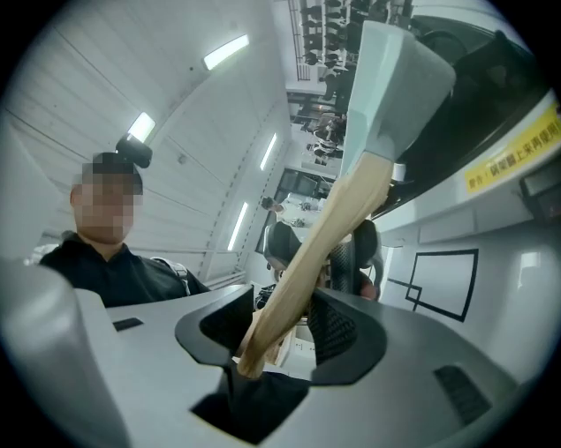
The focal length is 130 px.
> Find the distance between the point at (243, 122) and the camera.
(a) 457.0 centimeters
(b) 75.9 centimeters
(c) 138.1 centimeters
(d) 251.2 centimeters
d
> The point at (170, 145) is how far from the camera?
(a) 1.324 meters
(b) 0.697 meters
a
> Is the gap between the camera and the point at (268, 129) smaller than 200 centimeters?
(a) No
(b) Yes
a
